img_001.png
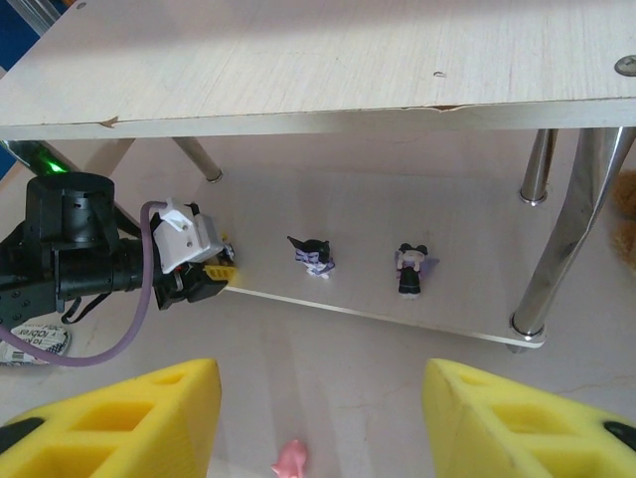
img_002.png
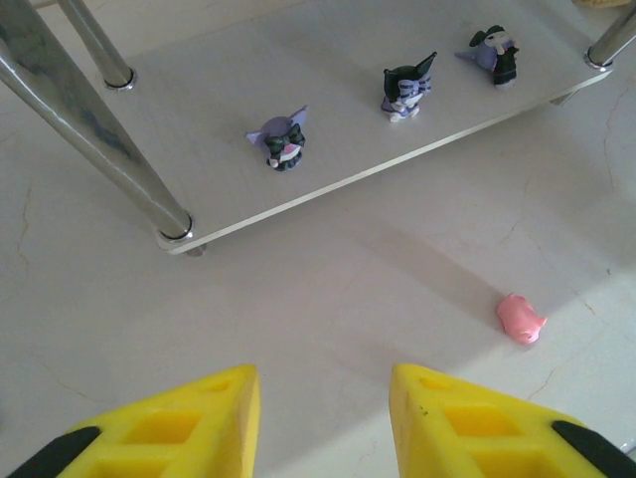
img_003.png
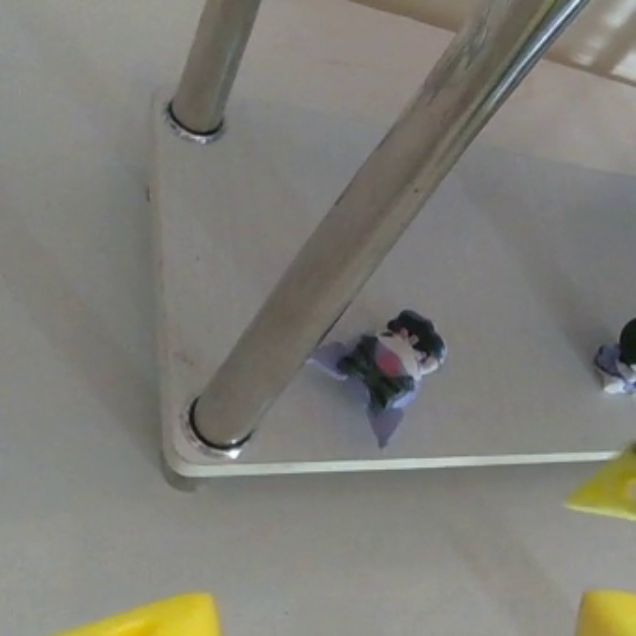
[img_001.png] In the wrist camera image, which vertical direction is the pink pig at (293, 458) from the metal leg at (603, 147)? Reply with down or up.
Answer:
down
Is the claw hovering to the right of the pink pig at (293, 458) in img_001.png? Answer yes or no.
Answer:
yes
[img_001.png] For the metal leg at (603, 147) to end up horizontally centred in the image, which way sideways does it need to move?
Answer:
left
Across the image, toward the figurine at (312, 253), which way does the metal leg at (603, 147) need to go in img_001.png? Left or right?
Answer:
left
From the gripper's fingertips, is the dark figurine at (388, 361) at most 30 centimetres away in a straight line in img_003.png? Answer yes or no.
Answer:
yes
